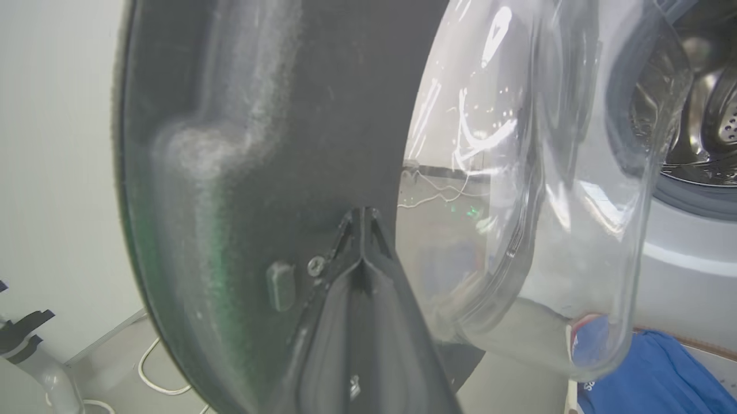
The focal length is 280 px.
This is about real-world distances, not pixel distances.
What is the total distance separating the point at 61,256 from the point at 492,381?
98.8 centimetres

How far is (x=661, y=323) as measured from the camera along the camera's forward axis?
454 mm

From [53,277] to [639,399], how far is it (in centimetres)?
114.8

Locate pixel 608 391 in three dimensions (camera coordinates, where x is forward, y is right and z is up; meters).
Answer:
(0.372, 0.340, -0.271)

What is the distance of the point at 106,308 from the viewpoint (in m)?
0.738

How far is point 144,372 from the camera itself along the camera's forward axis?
71.7cm

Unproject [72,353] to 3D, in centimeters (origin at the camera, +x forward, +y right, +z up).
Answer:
(68.9, -77.4, -40.8)

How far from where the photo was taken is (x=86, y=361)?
0.755 m

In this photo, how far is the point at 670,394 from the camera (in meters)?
0.341

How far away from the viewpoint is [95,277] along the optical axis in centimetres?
69.6

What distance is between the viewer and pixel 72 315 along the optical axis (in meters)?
0.672

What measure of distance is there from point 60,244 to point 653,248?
3.858 ft

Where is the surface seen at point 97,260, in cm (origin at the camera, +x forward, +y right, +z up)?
(69.1, -68.6, -15.6)

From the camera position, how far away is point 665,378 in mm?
353

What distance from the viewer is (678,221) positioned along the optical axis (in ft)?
1.276
